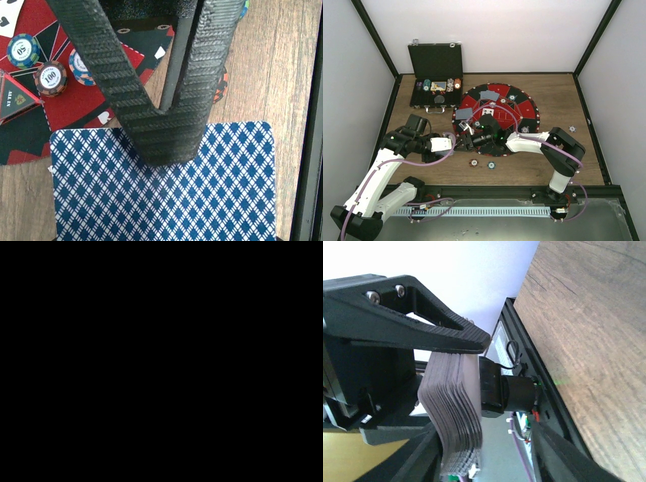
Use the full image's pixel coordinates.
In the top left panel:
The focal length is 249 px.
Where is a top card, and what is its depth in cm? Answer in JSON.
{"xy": [168, 212], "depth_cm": 6.5}
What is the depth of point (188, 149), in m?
0.065
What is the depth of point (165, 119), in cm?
6.3
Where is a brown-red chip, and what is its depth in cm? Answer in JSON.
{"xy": [50, 77], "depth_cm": 28.1}
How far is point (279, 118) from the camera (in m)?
0.251
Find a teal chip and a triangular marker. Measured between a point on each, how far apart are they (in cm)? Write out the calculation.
Teal chip: at (24, 52), depth ≈ 28.9 cm
Triangular marker: at (15, 100), depth ≈ 29.0 cm
Gap across the image ≈ 5.8 cm
Depth gap = 29.0 − 28.9 = 0.1 cm
Straight-line distance = √(gap across the image² + depth gap²) = √(5.8² + 0.1²) = 5.8 cm
